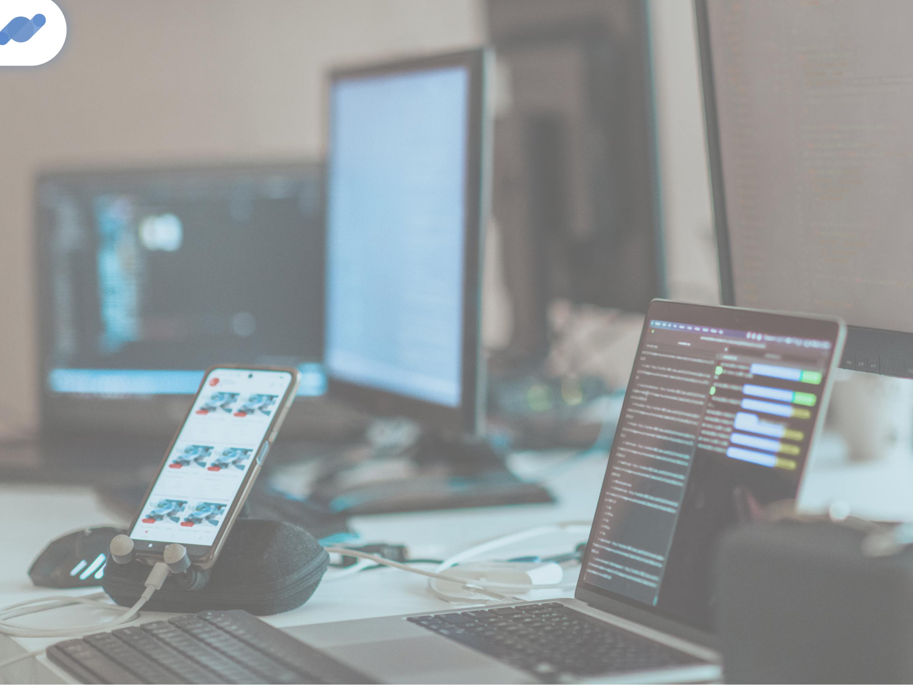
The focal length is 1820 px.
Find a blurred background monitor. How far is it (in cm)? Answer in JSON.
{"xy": [413, 282], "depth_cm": 156.0}
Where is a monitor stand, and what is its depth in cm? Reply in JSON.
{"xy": [426, 481], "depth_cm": 159.6}
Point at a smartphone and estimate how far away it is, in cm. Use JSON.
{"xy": [212, 460], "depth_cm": 128.3}
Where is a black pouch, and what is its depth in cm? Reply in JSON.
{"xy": [237, 575], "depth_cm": 120.7}
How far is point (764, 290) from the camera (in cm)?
129.2
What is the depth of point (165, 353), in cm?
183.8
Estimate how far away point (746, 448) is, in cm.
110.6
